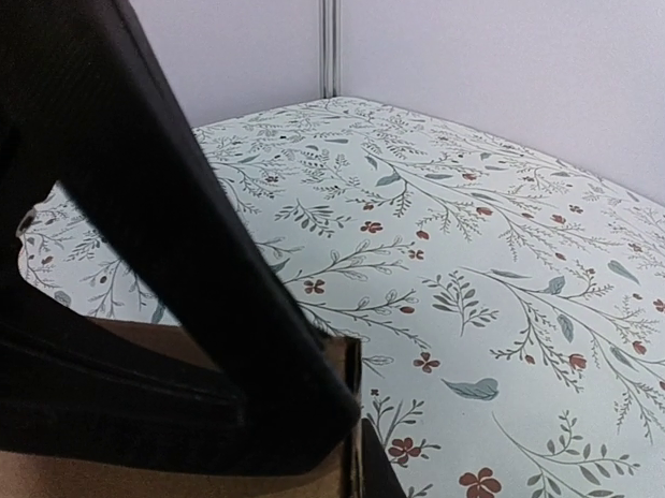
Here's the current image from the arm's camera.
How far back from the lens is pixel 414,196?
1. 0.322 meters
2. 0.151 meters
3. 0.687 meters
1
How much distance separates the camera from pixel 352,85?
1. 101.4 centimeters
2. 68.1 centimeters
2
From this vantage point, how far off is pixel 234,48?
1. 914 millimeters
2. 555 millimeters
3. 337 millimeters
2
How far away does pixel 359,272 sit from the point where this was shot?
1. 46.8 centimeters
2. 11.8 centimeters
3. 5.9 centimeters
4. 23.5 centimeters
4
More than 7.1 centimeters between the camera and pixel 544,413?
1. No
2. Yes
2
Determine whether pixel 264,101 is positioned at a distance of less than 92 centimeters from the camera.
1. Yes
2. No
1
